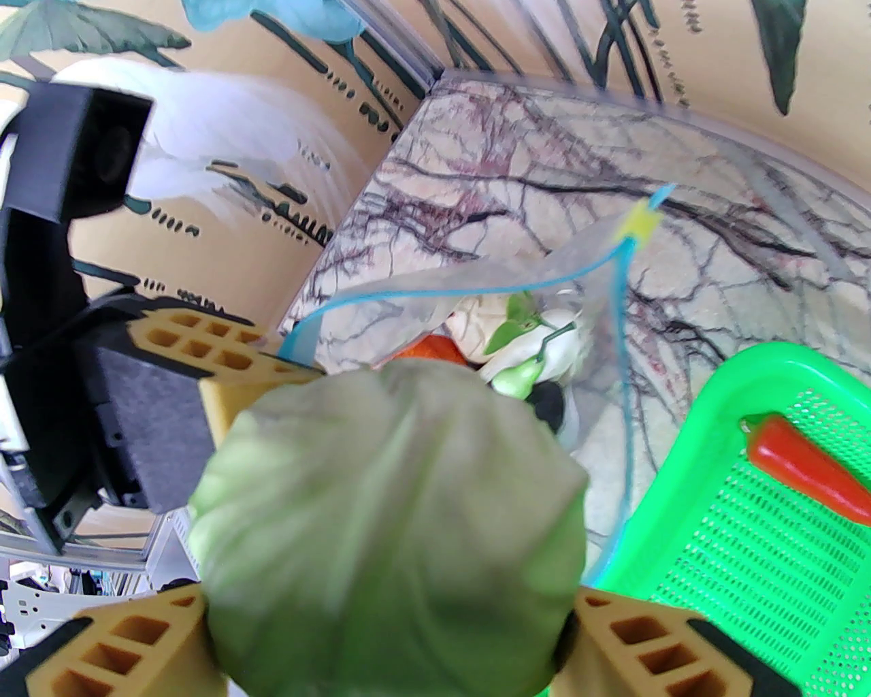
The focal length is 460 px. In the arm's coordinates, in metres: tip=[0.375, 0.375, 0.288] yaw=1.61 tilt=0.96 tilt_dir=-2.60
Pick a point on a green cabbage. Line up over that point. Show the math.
Green cabbage: at (388, 490)
Going straight down, the gripper lands at: (403, 579)
Gap right in the image ~ 0.014 m (measured in the arm's xy plane; from this camera angle, the point appears left of the landing spot)
Gap up in the image ~ 0.019 m
Image right, in the arm's axes = (cos(yaw), sin(yaw)) = (cos(1.61), sin(1.61)) = (-0.039, 0.999)
Image up, in the arm's axes = (-sin(yaw), cos(yaw)) = (-0.999, -0.039)
Move = gap right * image right + gap up * image up = 0.014 * (-0.039, 0.999) + 0.019 * (-0.999, -0.039) = (-0.020, 0.013) m
Target = tip + move = (0.375, 0.375) + (-0.020, 0.013) = (0.355, 0.388) m
Length of the move = sqrt((-0.020)**2 + 0.013**2) = 0.024 m
Already lined up (within 0.02 m)? 0.024 >= 0.02, so no
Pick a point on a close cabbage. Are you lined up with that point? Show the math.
Close cabbage: at (388, 531)
Going straight down, the gripper lands at: (403, 579)
Gap right in the image ~ 0.015 m (measured in the arm's xy plane; from this camera angle, the point appears left of the landing spot)
Gap up in the image ~ 0.013 m
Image right, in the arm's axes = (cos(yaw), sin(yaw)) = (cos(1.61), sin(1.61)) = (-0.039, 0.999)
Image up, in the arm's axes = (-sin(yaw), cos(yaw)) = (-0.999, -0.039)
Move = gap right * image right + gap up * image up = 0.015 * (-0.039, 0.999) + 0.013 * (-0.999, -0.039) = (-0.014, 0.014) m
Target = tip + move = (0.375, 0.375) + (-0.014, 0.014) = (0.361, 0.389) m
Length of the move = sqrt((-0.014)**2 + 0.014**2) = 0.01980 m
Lined up (within 0.02 m)? 0.01980 < 0.02, so yes
